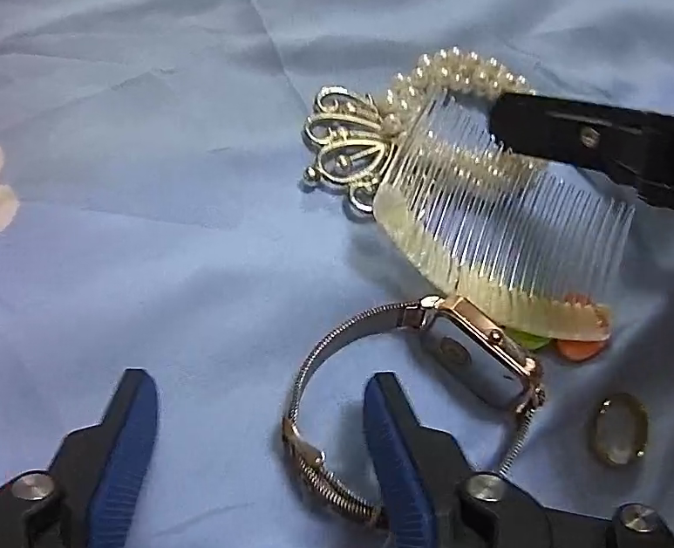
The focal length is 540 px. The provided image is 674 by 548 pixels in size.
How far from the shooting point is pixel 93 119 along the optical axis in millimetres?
147

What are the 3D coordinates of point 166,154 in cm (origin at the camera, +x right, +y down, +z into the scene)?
(-4.9, -3.5, 14.8)

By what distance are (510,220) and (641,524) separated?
10.8 cm

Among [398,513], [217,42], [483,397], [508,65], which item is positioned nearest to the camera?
[398,513]

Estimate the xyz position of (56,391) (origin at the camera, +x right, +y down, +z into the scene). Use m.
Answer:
(-0.068, 0.030, 0.118)

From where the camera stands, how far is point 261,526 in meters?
0.118

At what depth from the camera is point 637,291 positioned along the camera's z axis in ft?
0.538

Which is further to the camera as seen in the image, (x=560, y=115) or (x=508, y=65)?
(x=508, y=65)

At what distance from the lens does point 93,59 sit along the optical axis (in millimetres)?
154

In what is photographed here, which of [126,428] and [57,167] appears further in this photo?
[57,167]

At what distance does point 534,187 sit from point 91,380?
0.147 meters

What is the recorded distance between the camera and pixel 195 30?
0.545ft

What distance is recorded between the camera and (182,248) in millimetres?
139

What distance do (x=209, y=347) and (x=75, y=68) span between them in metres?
0.102

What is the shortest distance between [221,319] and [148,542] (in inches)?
2.33

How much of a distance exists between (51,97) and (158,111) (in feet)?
0.119

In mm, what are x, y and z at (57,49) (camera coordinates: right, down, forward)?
(-92, -76, 152)

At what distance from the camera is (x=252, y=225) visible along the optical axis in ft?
0.478

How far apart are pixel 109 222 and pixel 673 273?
19.0 centimetres

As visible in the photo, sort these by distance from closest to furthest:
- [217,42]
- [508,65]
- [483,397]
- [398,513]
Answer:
1. [398,513]
2. [483,397]
3. [217,42]
4. [508,65]

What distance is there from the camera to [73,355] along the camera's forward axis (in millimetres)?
122

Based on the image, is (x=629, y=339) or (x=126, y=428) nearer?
(x=126, y=428)

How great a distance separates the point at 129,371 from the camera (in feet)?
0.367
